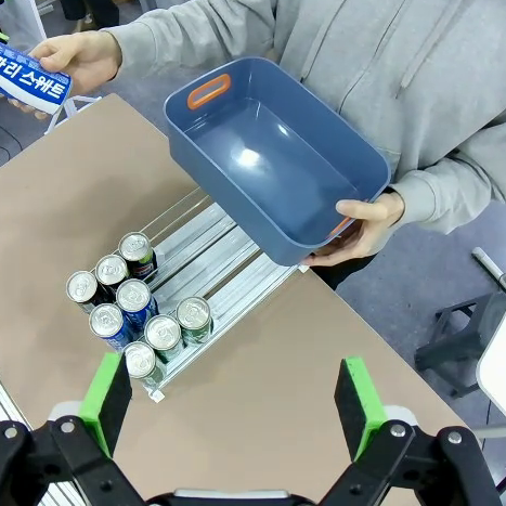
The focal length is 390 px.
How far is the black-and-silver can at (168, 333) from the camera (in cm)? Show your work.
Actual size: about 4.8 cm
Edges: (152, 347), (178, 325)
Size in the image = sqrt((178 - 152)^2 + (347 - 325)^2) = 34 px
Depth = focal length * actual size / size in the image = 390 * 4.8 / 34 = 55.1 cm
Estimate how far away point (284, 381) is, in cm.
65.6
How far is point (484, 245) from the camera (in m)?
1.816
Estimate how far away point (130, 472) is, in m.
0.582
